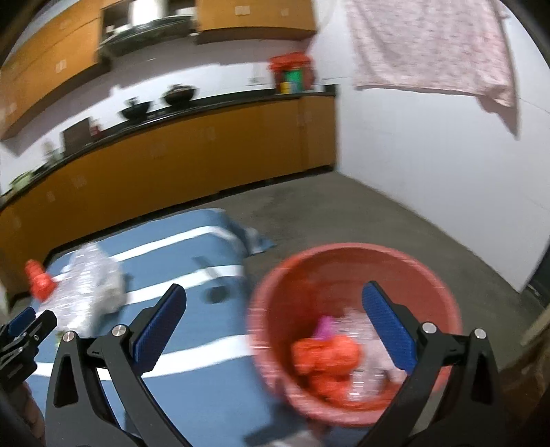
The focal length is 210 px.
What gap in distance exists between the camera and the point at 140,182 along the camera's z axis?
53.94 inches

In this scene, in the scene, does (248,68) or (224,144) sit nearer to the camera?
(224,144)

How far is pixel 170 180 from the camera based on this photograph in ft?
4.811

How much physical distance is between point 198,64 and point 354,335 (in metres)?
2.255

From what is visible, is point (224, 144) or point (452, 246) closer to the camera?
point (452, 246)

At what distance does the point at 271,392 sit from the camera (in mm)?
158

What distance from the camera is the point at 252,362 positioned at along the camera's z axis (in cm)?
18.8

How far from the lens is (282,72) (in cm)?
169.5

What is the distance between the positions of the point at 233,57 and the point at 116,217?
6.012ft

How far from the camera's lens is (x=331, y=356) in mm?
260

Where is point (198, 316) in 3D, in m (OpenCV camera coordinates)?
(-0.099, 0.118, 0.241)

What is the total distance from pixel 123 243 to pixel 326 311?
472 millimetres

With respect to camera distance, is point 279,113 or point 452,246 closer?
point 452,246

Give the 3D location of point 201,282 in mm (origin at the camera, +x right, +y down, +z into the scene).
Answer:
(-109, 85, 292)

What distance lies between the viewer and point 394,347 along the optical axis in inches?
2.65

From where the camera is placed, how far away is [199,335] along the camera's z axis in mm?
218

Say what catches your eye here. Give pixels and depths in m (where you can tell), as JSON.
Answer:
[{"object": "pink scrap", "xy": [325, 325], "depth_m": 0.355}, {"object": "orange bag", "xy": [323, 358], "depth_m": 0.262}, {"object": "clear bag", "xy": [89, 285]}]

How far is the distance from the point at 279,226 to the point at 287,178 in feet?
2.498
